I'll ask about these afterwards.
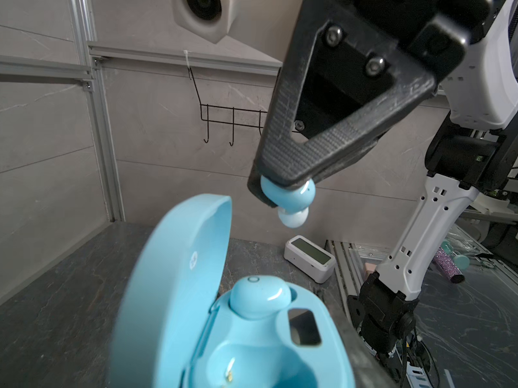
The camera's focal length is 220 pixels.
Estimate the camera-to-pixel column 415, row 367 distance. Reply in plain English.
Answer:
39.3 centimetres.
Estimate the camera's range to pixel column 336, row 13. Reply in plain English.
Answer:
8.7 centimetres.
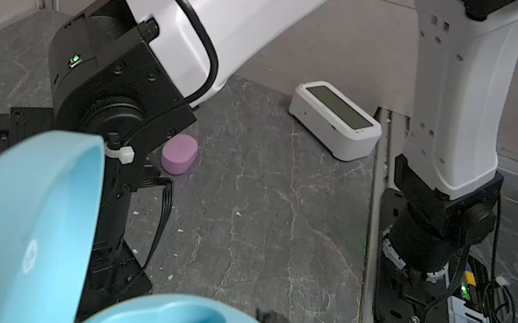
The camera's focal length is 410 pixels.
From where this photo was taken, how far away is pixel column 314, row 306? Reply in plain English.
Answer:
Somewhere near 46.8 centimetres.
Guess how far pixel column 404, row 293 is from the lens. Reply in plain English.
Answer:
Its depth is about 49.4 centimetres.
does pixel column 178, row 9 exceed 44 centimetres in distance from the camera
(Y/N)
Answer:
N
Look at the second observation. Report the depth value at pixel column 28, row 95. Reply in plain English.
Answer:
Around 58.2 centimetres.
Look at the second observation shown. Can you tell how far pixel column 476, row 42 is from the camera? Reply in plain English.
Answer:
30.3 centimetres.
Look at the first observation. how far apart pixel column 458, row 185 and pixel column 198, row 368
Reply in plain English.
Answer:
My estimate is 39.7 centimetres.
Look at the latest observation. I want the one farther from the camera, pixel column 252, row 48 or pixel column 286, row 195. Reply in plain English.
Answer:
That's pixel column 286, row 195.
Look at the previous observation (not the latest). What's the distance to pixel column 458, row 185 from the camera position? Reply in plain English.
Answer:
Its depth is about 30.0 centimetres.
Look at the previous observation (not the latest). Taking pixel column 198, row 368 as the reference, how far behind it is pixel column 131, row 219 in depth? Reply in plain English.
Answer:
Close to 75.2 centimetres.
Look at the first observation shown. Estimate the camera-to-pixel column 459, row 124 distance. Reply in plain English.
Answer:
About 29.4 centimetres.
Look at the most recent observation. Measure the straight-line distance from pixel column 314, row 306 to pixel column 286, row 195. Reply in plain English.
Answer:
Just about 14.7 centimetres.
